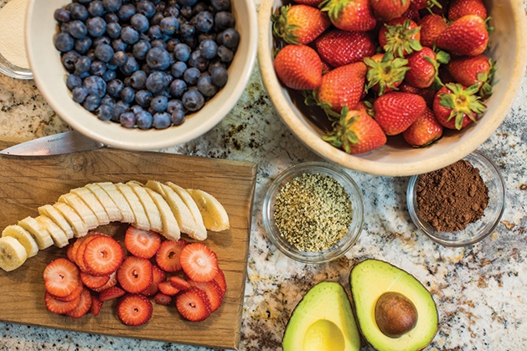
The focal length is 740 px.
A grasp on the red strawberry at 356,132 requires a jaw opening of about 0.03 m.
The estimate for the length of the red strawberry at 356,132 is 0.05 m.
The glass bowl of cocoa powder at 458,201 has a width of 0.09 m.
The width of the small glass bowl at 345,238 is 0.09 m.
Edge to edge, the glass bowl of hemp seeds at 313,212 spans 0.09 m.
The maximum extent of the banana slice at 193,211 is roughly 0.06 m.
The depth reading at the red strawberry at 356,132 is 0.57 m.
